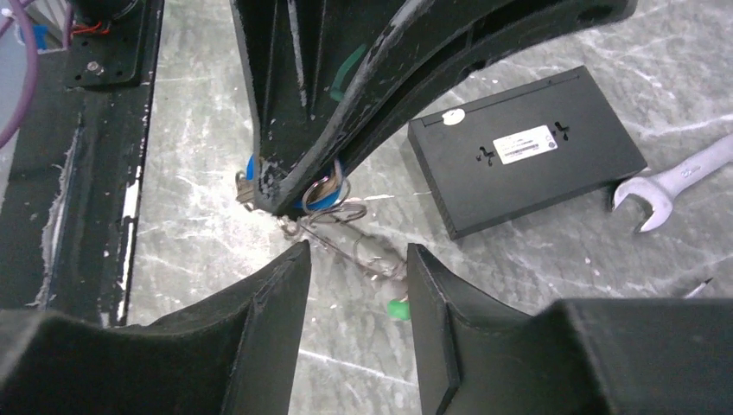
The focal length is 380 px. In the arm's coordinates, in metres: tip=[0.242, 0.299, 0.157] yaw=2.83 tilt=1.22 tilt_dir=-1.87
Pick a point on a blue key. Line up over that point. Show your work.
Blue key: pixel (321, 201)
Going straight down, the gripper lands at: (374, 295)
Gap right in the picture ≈ -0.010 m
Gap up in the picture ≈ 0.011 m
Picture right, in the arm's axes = (cos(yaw), sin(yaw)) = (cos(2.83), sin(2.83)) = (-0.952, 0.307)
Picture up, in the arm's axes = (-sin(yaw), cos(yaw)) = (-0.307, -0.952)
Move = gap right × picture right + gap up × picture up = -0.010 × (-0.952, 0.307) + 0.011 × (-0.307, -0.952) = (0.006, -0.014) m
New position = tip + move = (0.242, 0.299) + (0.006, -0.014) = (0.248, 0.285) m
Distance to move = √(0.006² + (-0.014)²) = 0.015 m
Lined up before moving (within 0.02 m)? 0.015 < 0.02, so yes
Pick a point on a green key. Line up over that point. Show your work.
Green key: pixel (397, 309)
Going straight down, the gripper lands at: (374, 295)
Gap right in the picture ≈ 0.017 m
Gap up in the picture ≈ -0.010 m
Picture right, in the arm's axes = (cos(yaw), sin(yaw)) = (cos(2.83), sin(2.83)) = (-0.952, 0.307)
Picture up, in the arm's axes = (-sin(yaw), cos(yaw)) = (-0.307, -0.952)
Move = gap right × picture right + gap up × picture up = 0.017 × (-0.952, 0.307) + (-0.010) × (-0.307, -0.952) = (-0.013, 0.015) m
New position = tip + move = (0.242, 0.299) + (-0.013, 0.015) = (0.229, 0.314) m
Distance to move = √((-0.013)² + 0.015²) = 0.01985 m
Lined up before moving (within 0.02 m)? 0.01985 < 0.02, so yes
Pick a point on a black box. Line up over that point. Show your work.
Black box: pixel (528, 147)
Going straight down, the gripper lands at: (374, 295)
Gap right in the picture ≈ 0.122 m
Gap up in the picture ≈ 0.110 m
Picture right, in the arm's axes = (cos(yaw), sin(yaw)) = (cos(2.83), sin(2.83)) = (-0.952, 0.307)
Picture up, in the arm's axes = (-sin(yaw), cos(yaw)) = (-0.307, -0.952)
Move = gap right × picture right + gap up × picture up = 0.122 × (-0.952, 0.307) + 0.110 × (-0.307, -0.952) = (-0.150, -0.067) m
New position = tip + move = (0.242, 0.299) + (-0.150, -0.067) = (0.092, 0.232) m
Distance to move = √((-0.150)² + (-0.067)²) = 0.164 m
Lined up before moving (within 0.02 m)? 0.164 ≥ 0.02, so no
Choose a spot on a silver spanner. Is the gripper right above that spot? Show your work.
Silver spanner: pixel (674, 182)
Going straight down, the gripper lands at: (374, 295)
Gap right in the picture ≈ 0.241 m
Gap up in the picture ≈ 0.085 m
Picture right, in the arm's axes = (cos(yaw), sin(yaw)) = (cos(2.83), sin(2.83)) = (-0.952, 0.307)
Picture up, in the arm's axes = (-sin(yaw), cos(yaw)) = (-0.307, -0.952)
Move = gap right × picture right + gap up × picture up = 0.241 × (-0.952, 0.307) + 0.085 × (-0.307, -0.952) = (-0.256, -0.007) m
New position = tip + move = (0.242, 0.299) + (-0.256, -0.007) = (-0.014, 0.292) m
Distance to move = √((-0.256)² + (-0.007)²) = 0.256 m
Lined up (within 0.02 m)? 0.256 ≥ 0.02, so no
